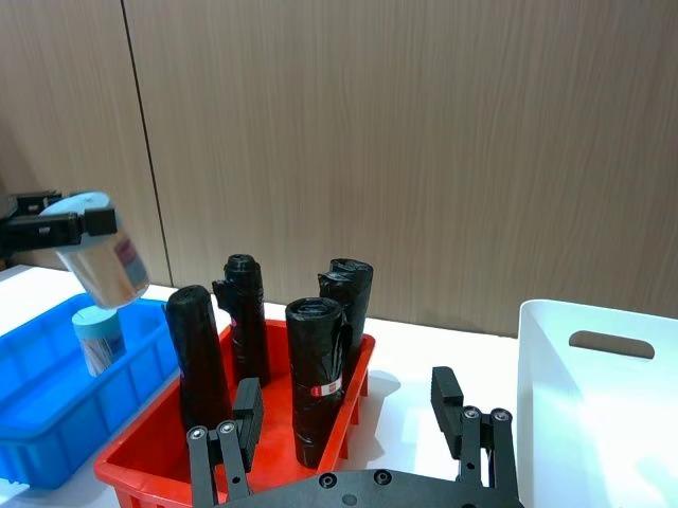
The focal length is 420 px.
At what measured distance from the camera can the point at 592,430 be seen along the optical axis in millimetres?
434

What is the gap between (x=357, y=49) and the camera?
0.527 m

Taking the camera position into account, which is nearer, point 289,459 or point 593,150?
point 289,459

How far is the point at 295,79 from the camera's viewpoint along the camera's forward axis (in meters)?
0.565

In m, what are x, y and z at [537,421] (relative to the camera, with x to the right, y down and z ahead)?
(0.217, 0.182, 0.449)

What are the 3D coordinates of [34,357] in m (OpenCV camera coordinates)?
(-0.375, 0.128, 0.512)

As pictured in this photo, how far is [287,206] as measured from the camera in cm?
63.7

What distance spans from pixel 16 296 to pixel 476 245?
0.789m

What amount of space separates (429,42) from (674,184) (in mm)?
329

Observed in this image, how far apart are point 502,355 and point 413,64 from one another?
399 mm

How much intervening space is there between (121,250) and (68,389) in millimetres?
299

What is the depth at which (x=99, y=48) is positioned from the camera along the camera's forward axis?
25.00 inches

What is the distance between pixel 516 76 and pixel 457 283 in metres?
0.277

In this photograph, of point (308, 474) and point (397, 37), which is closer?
point (308, 474)

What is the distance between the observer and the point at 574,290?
553 mm

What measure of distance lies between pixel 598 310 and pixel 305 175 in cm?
40.5

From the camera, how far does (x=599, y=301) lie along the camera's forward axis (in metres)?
0.549

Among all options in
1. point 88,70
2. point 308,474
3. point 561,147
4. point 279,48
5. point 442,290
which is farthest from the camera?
point 88,70

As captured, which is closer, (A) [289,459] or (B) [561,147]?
(A) [289,459]

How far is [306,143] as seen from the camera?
592mm

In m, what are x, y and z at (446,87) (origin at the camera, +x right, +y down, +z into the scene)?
(0.135, -0.207, 0.512)

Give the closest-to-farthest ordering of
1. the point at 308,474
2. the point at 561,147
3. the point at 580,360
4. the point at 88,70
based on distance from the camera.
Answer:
the point at 308,474 < the point at 580,360 < the point at 561,147 < the point at 88,70

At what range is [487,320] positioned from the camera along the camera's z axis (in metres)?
0.606
